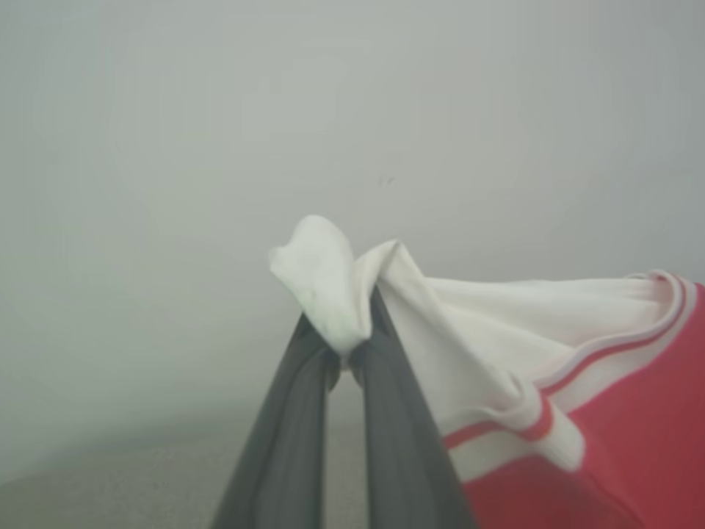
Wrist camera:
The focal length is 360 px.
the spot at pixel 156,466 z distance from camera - 37.4cm
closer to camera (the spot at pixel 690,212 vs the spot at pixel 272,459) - The spot at pixel 272,459
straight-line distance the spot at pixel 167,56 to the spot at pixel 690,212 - 75.1cm
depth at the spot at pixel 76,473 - 36.6cm
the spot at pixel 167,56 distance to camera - 38.2cm
